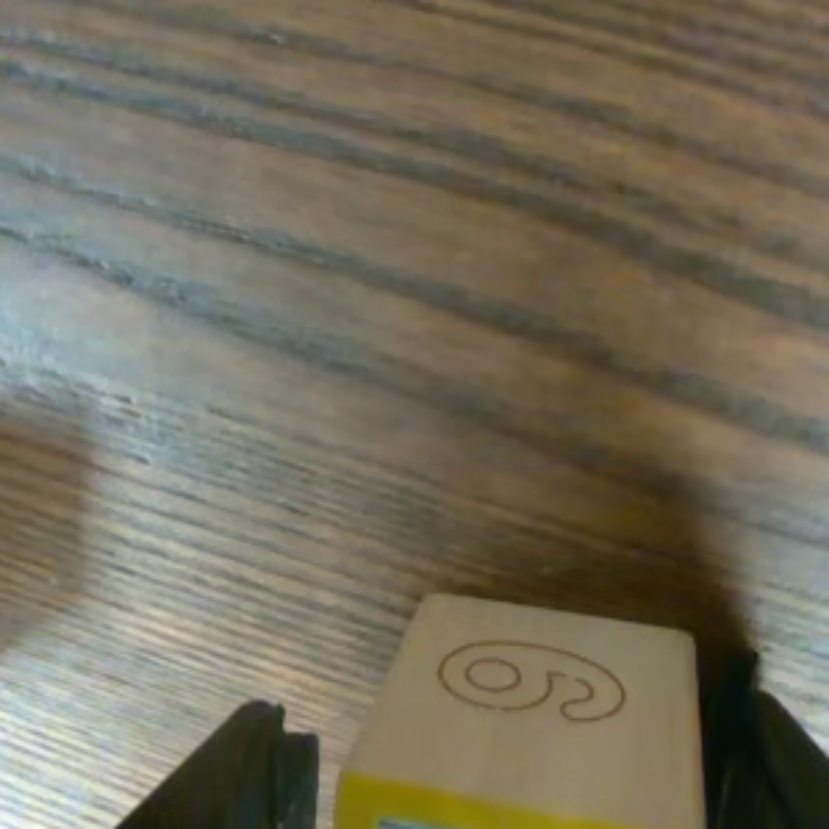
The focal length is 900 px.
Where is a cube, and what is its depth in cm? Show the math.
Location: (519, 788)
Edge pixels: (350, 761), (700, 761)
Apparent size = 700 - 350 = 350 px
Actual size ≈ 3.0 cm
Distance = focal length × actual size / apparent size = 900 × 3.0 / 350 = 7.7 cm
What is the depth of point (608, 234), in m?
0.086
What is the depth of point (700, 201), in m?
0.083
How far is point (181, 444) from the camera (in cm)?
10.4
